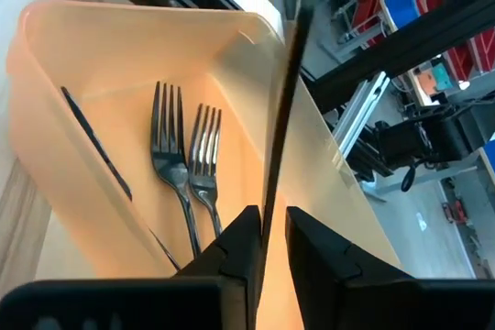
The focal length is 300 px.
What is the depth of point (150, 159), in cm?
18.4
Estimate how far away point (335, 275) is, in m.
0.062
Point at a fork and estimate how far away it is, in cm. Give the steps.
Position in the image: (168, 159)
Edges: (156, 172), (186, 168)
Size in pixels = √((186 − 156)² + (172 − 168)²) = 30 px
Actual size ≈ 2.0 cm
Depth = focal length × actual size ÷ size in pixels = 300 × 2.0 ÷ 30 = 20.0 cm
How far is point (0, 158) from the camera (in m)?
0.129
